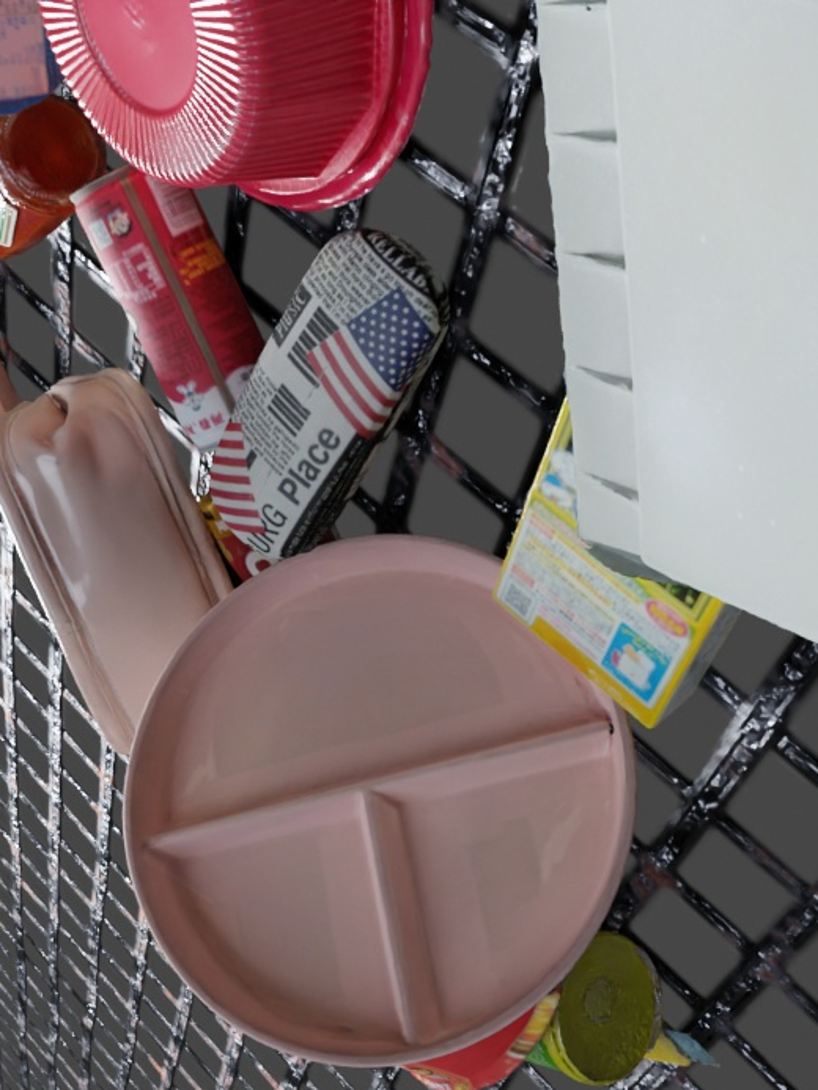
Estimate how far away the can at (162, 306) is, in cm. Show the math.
Endpoints: (89, 183), (217, 445)
True size ~ 13.6 cm
Size in pixels = sqrt((217 - 89)**2 + (445 - 183)**2) = 292 px
Focal length ~ 1440 px
Depth = focal length * true size / size in pixels = 1440 * 13.6 / 292 = 67.1 cm
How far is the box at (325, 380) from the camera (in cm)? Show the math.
Endpoints: (409, 244), (227, 561)
True size ~ 15.7 cm
Size in pixels = sqrt((409 - 227)**2 + (561 - 244)**2) = 366 px
Depth = focal length * true size / size in pixels = 1440 * 15.7 / 366 = 61.8 cm
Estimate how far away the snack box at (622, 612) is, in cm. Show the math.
Endpoints: (566, 401), (653, 726)
True size ~ 12.6 cm
Size in pixels = sqrt((653 - 566)**2 + (726 - 401)**2) = 336 px
Depth = focal length * true size / size in pixels = 1440 * 12.6 / 336 = 54.0 cm
